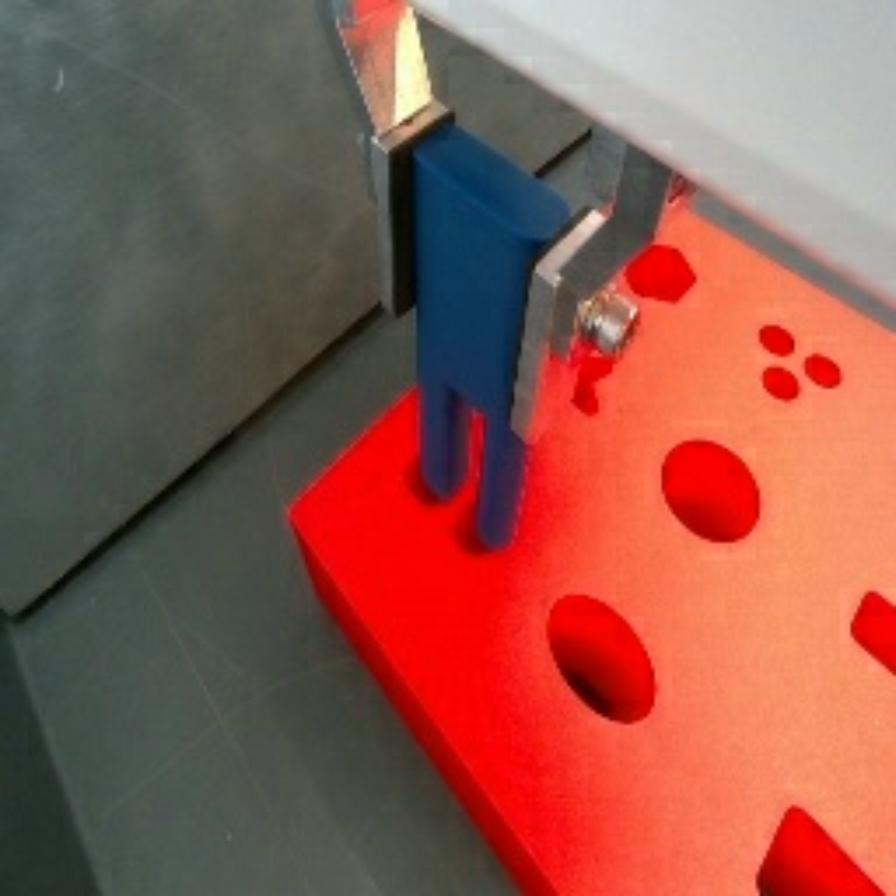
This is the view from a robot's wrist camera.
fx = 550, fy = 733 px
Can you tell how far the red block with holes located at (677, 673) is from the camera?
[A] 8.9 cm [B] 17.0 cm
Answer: [B] 17.0 cm
